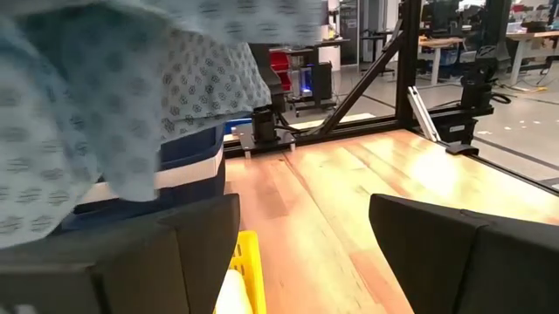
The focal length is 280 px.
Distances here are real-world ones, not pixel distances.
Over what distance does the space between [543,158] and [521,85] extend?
211.7cm

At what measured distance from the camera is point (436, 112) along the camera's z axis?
78.9 centimetres

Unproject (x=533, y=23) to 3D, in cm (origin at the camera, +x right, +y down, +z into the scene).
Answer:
(329.4, -179.0, 367.6)

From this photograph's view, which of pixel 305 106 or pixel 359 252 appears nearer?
pixel 359 252

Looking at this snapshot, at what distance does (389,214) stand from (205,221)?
0.189 feet

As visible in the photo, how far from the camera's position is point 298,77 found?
12.071 feet

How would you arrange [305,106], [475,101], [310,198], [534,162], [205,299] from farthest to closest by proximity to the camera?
[305,106]
[534,162]
[475,101]
[310,198]
[205,299]

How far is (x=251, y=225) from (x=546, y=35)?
16.309 ft

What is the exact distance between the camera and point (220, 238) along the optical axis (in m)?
0.088

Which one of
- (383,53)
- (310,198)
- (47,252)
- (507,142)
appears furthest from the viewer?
(507,142)

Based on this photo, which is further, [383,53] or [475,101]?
[475,101]

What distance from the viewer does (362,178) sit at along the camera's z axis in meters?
0.520

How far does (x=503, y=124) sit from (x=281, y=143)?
3430mm

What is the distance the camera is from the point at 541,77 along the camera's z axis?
12.457ft

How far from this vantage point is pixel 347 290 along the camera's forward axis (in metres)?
0.298

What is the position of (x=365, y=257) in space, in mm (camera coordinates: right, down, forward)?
(100, 118, 338)

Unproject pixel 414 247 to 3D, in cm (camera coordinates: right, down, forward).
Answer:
(3.8, 2.5, 8.0)

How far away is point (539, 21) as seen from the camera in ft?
11.992

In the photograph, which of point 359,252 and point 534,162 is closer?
point 359,252

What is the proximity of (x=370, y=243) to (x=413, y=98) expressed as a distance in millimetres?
474

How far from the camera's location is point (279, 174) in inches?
22.20

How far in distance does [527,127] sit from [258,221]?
3.596 meters

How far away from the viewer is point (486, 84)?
2.450 feet
